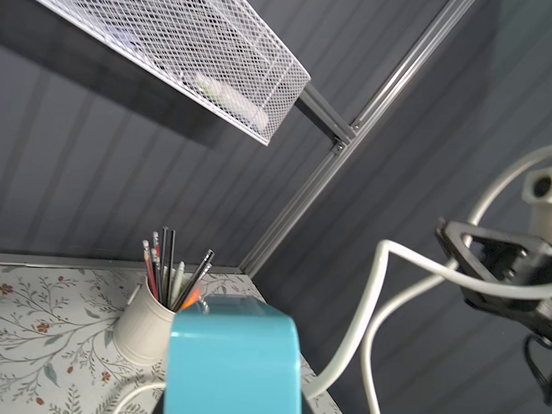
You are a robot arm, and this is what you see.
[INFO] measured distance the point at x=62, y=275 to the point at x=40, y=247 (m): 0.068
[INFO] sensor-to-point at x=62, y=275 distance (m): 0.444
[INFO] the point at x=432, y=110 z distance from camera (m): 0.763
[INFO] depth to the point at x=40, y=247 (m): 0.461
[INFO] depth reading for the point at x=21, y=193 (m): 0.395
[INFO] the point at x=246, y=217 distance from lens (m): 0.784
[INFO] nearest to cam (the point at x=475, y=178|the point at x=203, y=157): point at x=203, y=157
